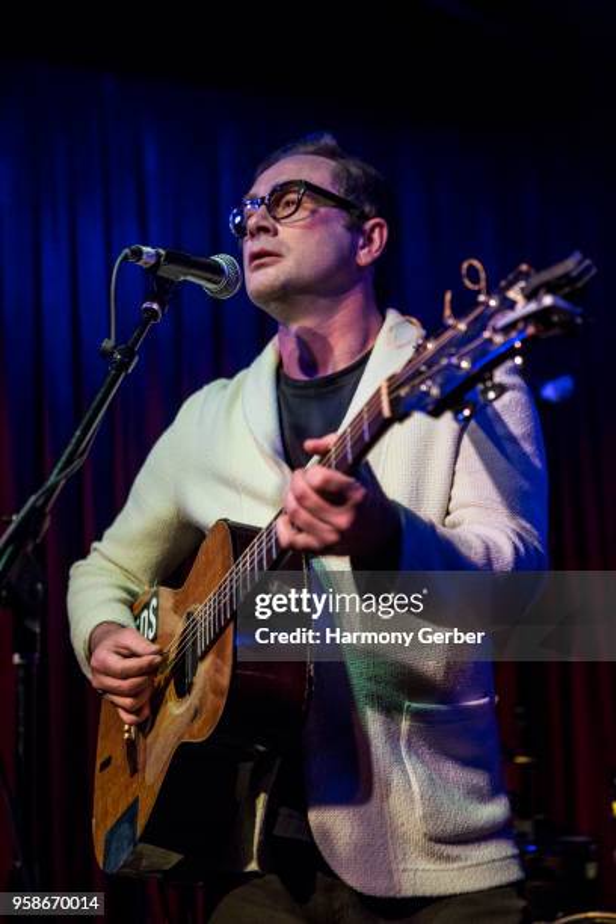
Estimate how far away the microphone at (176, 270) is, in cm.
226.2
